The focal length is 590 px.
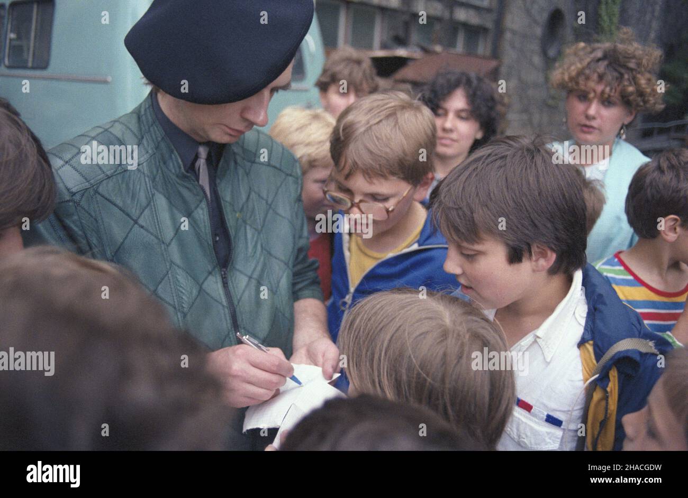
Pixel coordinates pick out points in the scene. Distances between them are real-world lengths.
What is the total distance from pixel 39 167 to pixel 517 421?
4.58 ft

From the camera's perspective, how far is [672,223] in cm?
201

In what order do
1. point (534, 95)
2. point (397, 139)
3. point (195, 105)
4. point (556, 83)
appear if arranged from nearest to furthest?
point (195, 105) < point (397, 139) < point (556, 83) < point (534, 95)

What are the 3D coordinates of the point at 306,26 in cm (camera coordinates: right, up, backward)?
(-10, 60, -158)

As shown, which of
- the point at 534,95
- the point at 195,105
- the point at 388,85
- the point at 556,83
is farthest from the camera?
the point at 388,85

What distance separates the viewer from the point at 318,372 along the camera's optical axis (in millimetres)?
1594

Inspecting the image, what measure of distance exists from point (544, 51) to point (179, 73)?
107 inches

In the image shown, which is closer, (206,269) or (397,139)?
(206,269)

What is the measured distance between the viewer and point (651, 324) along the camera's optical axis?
6.61ft

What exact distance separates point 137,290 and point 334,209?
1897 mm

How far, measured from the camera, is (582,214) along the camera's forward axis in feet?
5.55

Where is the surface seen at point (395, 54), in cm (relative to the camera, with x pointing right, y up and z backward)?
(58, 221, -670)

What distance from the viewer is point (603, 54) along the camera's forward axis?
9.04 feet

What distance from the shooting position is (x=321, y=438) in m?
0.84

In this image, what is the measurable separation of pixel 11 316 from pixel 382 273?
1.51m

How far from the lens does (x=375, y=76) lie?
15.4 ft

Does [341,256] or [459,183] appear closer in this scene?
[459,183]

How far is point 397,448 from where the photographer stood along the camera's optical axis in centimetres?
82

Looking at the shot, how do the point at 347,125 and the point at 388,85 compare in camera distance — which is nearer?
the point at 347,125

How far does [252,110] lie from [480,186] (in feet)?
2.23

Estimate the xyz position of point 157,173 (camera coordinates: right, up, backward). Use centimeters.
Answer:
(-50, 20, -157)
